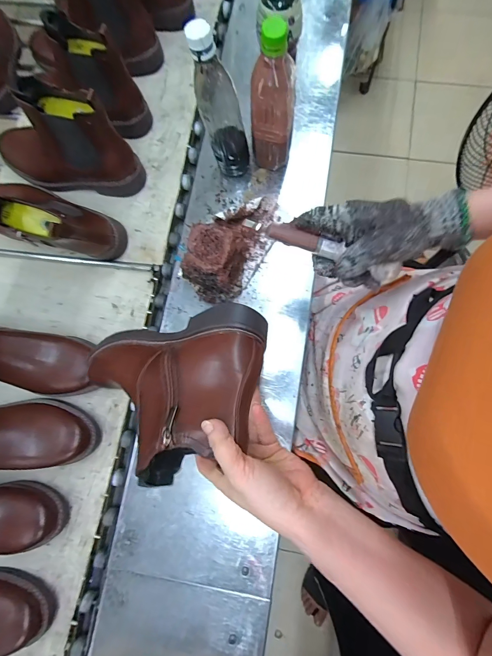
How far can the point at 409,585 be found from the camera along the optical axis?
244 mm

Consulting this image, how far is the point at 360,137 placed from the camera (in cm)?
145.7

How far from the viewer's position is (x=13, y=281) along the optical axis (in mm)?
586

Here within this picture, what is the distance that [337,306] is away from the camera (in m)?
0.486

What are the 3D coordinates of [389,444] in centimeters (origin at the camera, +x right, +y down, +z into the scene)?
(14.4, 11.7, 31.8)

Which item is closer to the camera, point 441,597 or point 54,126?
point 441,597

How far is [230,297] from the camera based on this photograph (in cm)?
50.7

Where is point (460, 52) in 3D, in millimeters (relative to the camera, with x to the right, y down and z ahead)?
(920, -1183, 1365)

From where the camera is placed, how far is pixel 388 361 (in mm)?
332

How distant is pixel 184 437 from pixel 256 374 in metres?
0.092

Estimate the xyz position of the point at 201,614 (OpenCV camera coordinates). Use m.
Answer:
(-0.059, 0.386, 0.436)

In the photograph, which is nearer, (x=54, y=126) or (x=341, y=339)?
(x=341, y=339)

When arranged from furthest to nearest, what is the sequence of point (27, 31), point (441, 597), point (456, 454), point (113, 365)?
point (27, 31) > point (113, 365) > point (441, 597) > point (456, 454)

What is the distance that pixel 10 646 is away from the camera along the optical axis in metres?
0.431

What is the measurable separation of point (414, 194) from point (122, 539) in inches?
62.54

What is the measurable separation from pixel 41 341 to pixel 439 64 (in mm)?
1840

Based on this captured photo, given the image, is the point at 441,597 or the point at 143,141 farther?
the point at 143,141

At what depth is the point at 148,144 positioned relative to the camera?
2.042 ft

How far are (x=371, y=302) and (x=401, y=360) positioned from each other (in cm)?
11.5

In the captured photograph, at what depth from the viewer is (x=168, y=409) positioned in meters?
0.322

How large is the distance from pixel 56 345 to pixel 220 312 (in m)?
0.299

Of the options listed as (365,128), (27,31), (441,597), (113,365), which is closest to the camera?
(441,597)

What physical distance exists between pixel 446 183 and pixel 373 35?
0.623 m
